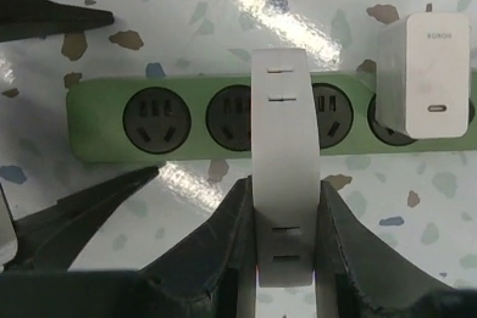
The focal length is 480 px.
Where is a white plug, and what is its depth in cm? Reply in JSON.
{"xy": [423, 72], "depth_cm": 20.9}
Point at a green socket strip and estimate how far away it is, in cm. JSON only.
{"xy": [117, 117], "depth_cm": 25.9}
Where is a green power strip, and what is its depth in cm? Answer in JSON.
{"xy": [99, 101], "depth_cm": 25.7}
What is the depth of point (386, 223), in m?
0.311
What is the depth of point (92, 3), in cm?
27.5
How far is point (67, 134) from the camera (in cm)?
28.7
